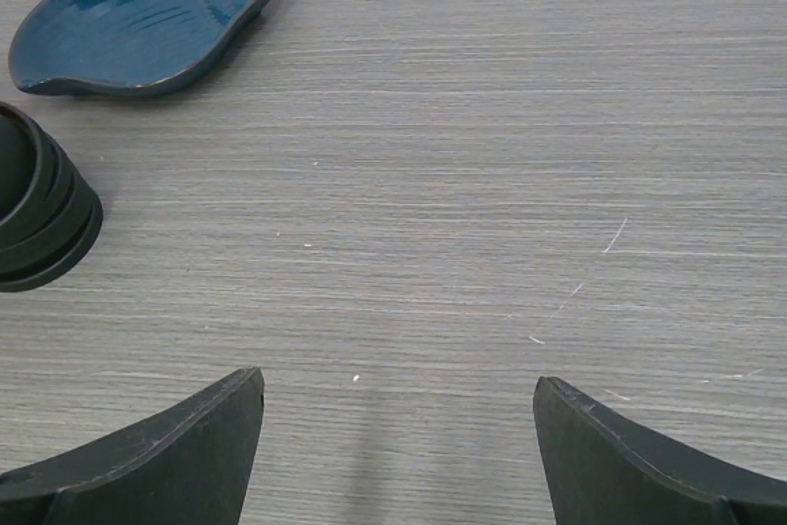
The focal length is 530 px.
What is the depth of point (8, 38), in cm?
44.1
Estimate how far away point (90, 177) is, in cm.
36.0
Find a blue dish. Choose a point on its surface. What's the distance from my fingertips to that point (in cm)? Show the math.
Where the fingertips would meet: pixel (395, 390), depth ≈ 14.9 cm
Blue dish: pixel (72, 46), depth ≈ 39.6 cm
Ahead = object depth - fingertip depth = 39.6 - 14.9 = 24.7 cm
Right of the fingertips ≈ -24.8 cm
Down from the fingertips ≈ -22.8 cm
Straight-line distance = sqrt(ahead^2 + right^2 + down^2) = sqrt(24.7^2 + (-24.8)^2 + (-22.8)^2) = 41.8 cm
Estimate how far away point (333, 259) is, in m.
0.312
